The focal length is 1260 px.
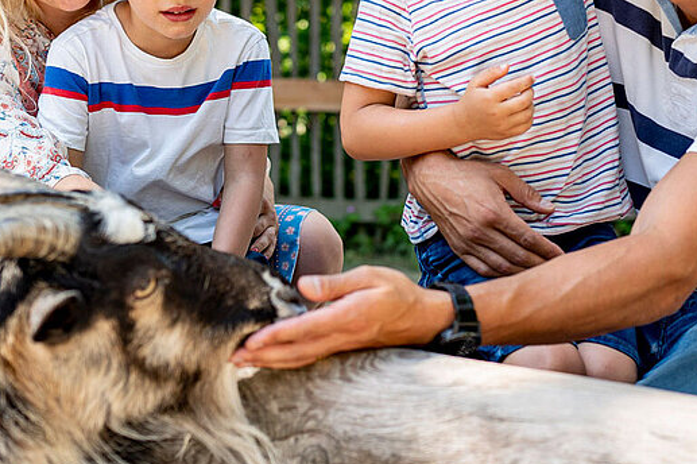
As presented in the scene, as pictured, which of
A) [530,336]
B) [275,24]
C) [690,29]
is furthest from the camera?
[275,24]

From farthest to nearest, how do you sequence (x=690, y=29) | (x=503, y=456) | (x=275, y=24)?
(x=275, y=24), (x=690, y=29), (x=503, y=456)

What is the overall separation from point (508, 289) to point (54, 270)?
88 cm

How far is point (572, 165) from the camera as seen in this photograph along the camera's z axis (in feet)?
10.5

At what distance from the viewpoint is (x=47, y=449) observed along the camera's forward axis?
2092mm

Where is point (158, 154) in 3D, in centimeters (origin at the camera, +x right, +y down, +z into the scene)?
(-53, -22, 353)

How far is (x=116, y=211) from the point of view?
207cm

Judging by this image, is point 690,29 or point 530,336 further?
point 690,29

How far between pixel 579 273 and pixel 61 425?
102 cm

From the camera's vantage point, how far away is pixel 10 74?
3.48 m

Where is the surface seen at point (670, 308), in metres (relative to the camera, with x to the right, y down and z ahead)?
(0.65, 0.15, 2.56)

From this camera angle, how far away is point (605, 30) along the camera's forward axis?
10.8ft

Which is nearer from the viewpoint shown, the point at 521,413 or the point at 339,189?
the point at 521,413

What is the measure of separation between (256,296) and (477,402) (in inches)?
16.3

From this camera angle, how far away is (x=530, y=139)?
3165 mm

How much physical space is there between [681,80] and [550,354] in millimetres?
767

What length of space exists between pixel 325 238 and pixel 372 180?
5.04 metres

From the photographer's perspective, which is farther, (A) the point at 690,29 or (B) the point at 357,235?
(B) the point at 357,235

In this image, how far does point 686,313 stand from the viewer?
3.11m

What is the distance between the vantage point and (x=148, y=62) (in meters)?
3.48

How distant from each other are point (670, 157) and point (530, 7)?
510 millimetres

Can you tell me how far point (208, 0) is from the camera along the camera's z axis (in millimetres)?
3374

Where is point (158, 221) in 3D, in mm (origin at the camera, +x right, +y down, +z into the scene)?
(-323, -17, 2145)
